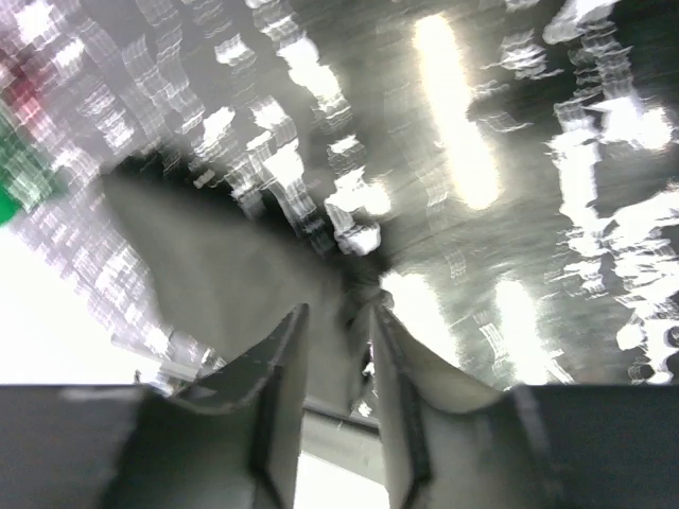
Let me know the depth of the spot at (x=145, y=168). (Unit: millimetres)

306 millimeters

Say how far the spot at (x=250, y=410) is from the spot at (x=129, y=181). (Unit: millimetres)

292 millimeters

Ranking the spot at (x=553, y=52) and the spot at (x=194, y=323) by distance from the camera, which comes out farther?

the spot at (x=194, y=323)

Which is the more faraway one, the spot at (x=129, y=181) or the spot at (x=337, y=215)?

the spot at (x=129, y=181)

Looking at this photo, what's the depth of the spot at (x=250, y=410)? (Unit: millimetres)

61 millimeters

